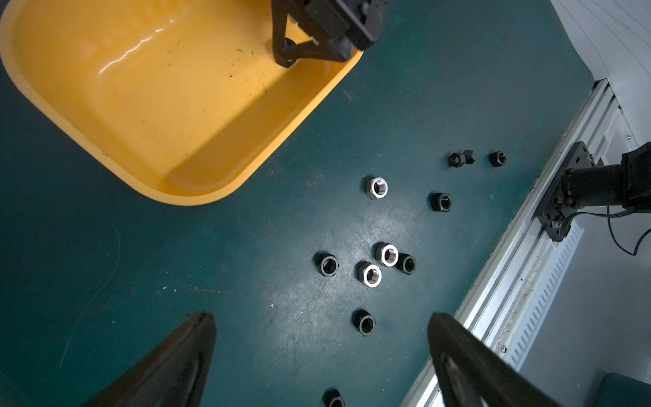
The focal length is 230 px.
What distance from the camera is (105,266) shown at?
18.9 cm

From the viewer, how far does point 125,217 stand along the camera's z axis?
19.6 cm

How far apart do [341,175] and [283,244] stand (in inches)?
3.90

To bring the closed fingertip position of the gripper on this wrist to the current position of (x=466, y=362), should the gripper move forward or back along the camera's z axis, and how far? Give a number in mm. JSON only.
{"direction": "back", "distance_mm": 22}

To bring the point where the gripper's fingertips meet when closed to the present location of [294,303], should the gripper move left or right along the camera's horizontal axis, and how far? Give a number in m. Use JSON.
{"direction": "left", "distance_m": 0.029}

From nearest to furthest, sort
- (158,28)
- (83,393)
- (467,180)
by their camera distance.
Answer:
(83,393)
(158,28)
(467,180)

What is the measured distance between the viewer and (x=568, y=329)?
39.0 centimetres

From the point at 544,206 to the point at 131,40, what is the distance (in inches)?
23.43

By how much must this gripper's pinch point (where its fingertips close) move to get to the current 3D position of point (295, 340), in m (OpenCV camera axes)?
(-0.027, 0.089, 0.142)

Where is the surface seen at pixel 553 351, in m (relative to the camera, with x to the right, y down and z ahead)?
(0.378, 0.237, 0.372)

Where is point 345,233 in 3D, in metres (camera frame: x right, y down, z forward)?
(0.028, 0.040, 0.265)

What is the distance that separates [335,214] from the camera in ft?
0.861

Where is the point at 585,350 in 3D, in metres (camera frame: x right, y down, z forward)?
(0.466, 0.255, 0.403)

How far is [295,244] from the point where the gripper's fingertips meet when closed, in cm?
15.1

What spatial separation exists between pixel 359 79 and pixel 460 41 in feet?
0.671

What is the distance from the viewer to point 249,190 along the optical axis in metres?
0.232

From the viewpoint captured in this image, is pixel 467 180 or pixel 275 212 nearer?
pixel 275 212

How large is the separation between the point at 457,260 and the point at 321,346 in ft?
0.713

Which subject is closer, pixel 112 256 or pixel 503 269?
pixel 112 256

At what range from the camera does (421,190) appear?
308mm

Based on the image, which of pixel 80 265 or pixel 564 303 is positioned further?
pixel 564 303

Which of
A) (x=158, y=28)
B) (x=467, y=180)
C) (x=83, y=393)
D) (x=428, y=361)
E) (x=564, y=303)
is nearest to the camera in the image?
(x=83, y=393)

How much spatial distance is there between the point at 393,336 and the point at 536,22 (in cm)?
58.9

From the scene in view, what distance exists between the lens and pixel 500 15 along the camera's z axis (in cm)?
39.6

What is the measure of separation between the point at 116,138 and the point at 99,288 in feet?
0.384

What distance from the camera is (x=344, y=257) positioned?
10.34 inches

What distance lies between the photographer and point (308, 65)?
0.833ft
